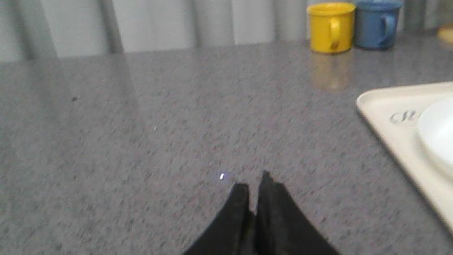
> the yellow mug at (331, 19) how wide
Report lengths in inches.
That'd be about 2.7 in.
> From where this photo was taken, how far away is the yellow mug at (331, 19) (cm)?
I'd say 60.6 cm.
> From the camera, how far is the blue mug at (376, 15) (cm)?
That's 61.2 cm.
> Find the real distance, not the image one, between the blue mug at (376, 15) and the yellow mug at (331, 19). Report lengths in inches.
Just about 2.8 in.
